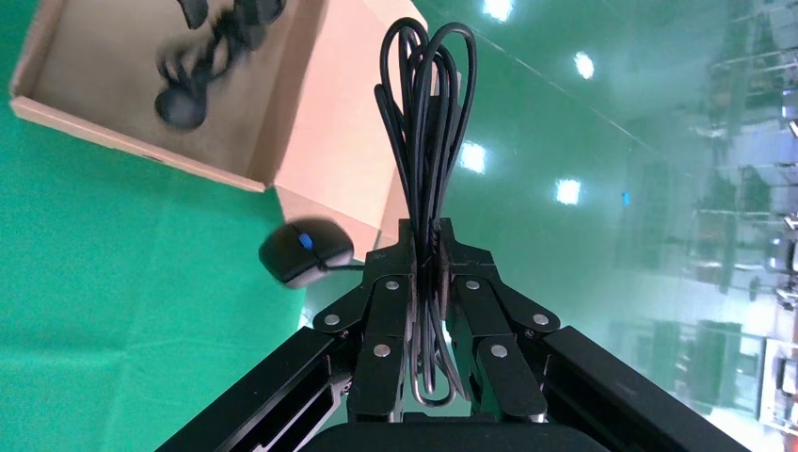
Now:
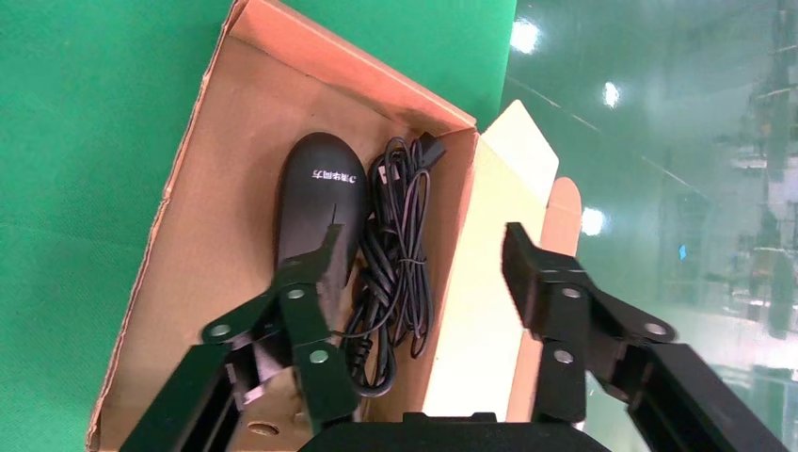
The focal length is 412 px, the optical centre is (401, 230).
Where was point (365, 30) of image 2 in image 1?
out of view
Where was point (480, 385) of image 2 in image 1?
[354, 188]
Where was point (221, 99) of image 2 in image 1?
out of view
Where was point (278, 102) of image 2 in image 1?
out of view
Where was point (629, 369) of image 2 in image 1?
on the gripper
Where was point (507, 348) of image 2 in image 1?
[381, 168]
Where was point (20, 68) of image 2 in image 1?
out of view
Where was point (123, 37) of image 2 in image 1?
out of view
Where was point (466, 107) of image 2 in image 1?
out of view
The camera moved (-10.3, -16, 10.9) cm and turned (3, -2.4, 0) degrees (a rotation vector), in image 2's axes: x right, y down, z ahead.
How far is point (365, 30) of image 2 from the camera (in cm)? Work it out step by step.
In image 1: out of view, so can't triangulate
Depth by eye ≈ 30.5 cm
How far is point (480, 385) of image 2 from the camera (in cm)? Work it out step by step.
In image 1: (354, 188)
Lens distortion: small
Corrected for the turn = (354, 188) rotated by (-3, 2.4, 0) degrees = (372, 210)
Shift in y = 210 − 385 = -175 px
Pixels from centre = 210 − 230 = -20 px
Depth = (focal length × move down − pixels from centre × move ahead) / shift = (412 × (-16) − (-20) × 10.9) / (-175) = (-6592 − (-218)) / (-175) = -6374 / (-175) = 36.4 cm
